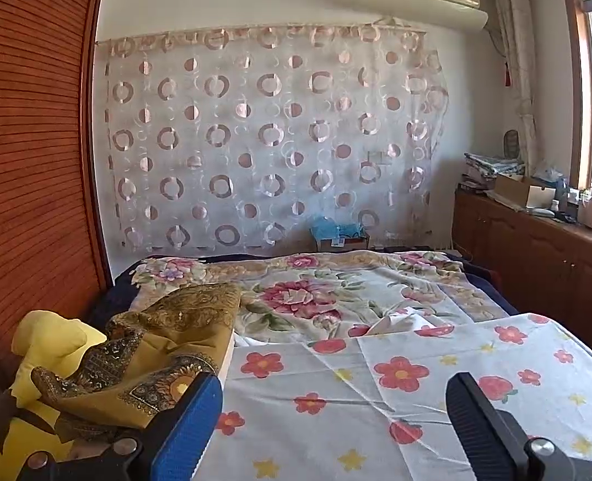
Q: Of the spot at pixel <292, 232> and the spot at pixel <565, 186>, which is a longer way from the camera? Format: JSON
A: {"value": "spot at pixel <292, 232>"}
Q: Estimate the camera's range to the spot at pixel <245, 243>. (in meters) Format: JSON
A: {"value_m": 2.13}
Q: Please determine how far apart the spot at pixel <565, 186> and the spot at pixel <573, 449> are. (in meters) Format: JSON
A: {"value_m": 1.86}
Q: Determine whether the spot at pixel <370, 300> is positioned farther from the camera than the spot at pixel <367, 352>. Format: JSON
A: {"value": true}
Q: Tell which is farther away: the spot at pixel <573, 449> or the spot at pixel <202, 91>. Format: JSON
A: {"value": "spot at pixel <202, 91>"}
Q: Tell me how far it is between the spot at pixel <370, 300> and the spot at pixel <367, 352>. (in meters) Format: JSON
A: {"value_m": 0.72}
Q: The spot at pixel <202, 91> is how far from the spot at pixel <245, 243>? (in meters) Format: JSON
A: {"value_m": 0.99}
